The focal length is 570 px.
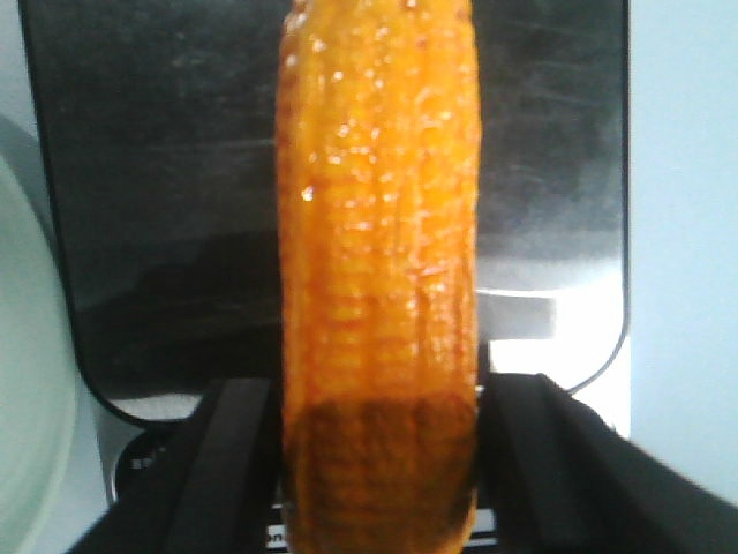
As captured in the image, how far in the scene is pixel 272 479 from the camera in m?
0.11

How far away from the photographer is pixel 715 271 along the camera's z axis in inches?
7.12

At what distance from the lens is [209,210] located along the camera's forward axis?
13.5 cm

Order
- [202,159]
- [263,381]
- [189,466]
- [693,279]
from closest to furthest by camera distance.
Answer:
[189,466] → [263,381] → [202,159] → [693,279]

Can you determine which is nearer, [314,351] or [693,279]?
[314,351]

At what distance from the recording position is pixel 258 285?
0.14 m

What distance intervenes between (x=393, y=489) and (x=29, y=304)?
0.384ft

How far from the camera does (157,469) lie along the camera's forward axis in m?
0.09

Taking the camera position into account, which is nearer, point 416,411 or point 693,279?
point 416,411

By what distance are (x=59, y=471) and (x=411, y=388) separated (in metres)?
0.12

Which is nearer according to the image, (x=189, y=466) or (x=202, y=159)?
(x=189, y=466)

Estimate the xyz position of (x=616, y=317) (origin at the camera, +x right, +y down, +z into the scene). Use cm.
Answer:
(6.2, 1.3, 14.1)

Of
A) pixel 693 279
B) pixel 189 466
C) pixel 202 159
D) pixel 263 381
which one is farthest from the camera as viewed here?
pixel 693 279

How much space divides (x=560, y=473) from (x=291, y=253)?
2.30 inches

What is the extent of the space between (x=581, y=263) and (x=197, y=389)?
10.0 centimetres

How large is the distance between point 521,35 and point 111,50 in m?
0.09

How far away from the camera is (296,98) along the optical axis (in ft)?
0.33

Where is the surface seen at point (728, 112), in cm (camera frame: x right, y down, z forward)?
(11.0, -4.6, 17.4)

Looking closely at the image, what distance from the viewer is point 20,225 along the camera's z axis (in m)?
0.15

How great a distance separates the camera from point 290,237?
0.342 ft

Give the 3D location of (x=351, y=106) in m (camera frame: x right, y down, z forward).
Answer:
(-0.002, -0.027, 0.098)

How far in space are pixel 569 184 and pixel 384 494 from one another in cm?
8.2

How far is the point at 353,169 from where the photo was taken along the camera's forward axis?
0.10 meters
